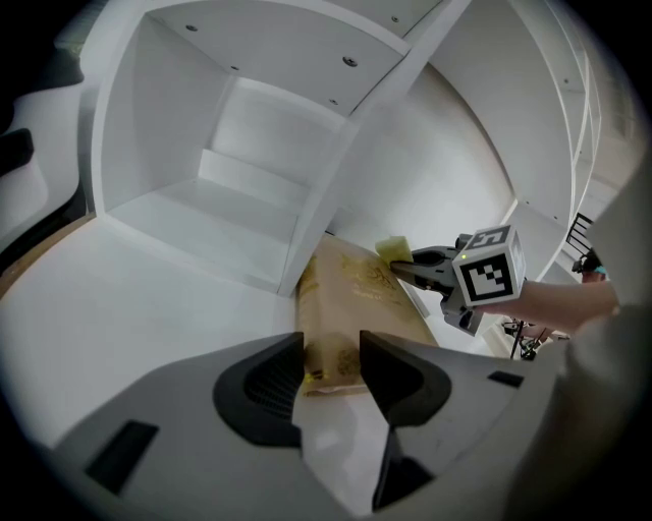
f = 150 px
The distance from the camera to the spot at pixel x=321, y=205 comes out to 0.119 m.
Measured from the camera, the spot at pixel x=437, y=167 sits behind the spot at pixel x=414, y=309 by 0.171 m.
Of the spot at pixel x=280, y=186 and the spot at pixel x=203, y=313, the lower depth value goes to the spot at pixel x=203, y=313.
The real-world distance between the spot at pixel x=414, y=309 and the spot at pixel x=282, y=362 is approximately 0.157 m.
Seen from the camera, the spot at pixel x=368, y=184 lies at a depth of 0.355 m.
The scene depth at the spot at pixel x=282, y=362 is 0.067 m.
